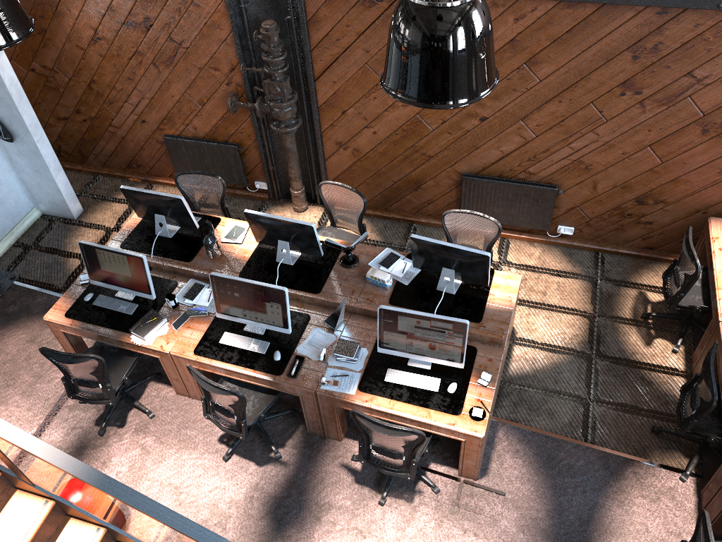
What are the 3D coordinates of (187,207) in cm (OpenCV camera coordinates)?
(-170, -62, 613)

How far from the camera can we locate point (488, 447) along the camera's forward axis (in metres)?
5.40

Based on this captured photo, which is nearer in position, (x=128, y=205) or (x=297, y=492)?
(x=297, y=492)

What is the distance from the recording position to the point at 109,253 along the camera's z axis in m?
5.59

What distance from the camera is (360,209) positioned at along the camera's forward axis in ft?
21.0

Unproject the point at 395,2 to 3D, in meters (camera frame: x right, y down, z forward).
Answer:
(0.32, -2.44, 5.70)

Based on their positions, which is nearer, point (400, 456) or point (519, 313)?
point (400, 456)

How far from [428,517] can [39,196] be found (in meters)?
6.09

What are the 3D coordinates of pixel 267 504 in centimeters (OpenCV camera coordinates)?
(-77, 193, 517)

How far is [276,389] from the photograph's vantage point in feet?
17.2

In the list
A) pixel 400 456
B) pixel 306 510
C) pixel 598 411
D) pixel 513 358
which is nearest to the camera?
pixel 400 456

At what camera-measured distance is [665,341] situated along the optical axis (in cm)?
607

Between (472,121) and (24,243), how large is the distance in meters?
5.55

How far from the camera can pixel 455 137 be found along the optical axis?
6.52 metres

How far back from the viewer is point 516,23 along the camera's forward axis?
18.1 ft

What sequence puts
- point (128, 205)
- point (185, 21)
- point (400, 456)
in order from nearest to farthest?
point (400, 456)
point (185, 21)
point (128, 205)

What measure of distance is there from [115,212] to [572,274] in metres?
5.61

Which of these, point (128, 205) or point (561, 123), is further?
point (128, 205)

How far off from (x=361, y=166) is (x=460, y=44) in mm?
5073

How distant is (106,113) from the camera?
7785 millimetres

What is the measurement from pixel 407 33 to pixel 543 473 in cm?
418

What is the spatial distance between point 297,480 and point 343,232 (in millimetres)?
2671

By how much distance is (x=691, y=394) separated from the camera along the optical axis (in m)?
4.96
